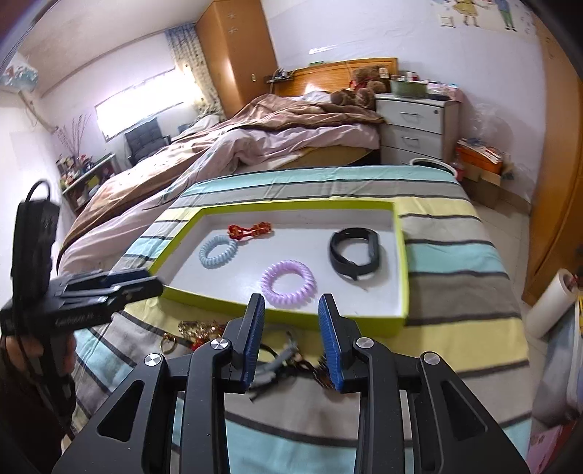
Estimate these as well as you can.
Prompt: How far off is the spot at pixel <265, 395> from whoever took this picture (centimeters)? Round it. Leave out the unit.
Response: 14

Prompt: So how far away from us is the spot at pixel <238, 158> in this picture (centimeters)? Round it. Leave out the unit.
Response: 81

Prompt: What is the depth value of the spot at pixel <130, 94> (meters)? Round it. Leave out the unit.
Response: 1.76

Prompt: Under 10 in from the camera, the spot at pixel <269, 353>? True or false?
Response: true

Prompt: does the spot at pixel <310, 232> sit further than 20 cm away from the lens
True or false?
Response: true

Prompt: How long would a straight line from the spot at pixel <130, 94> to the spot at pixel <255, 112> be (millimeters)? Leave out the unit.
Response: 1772

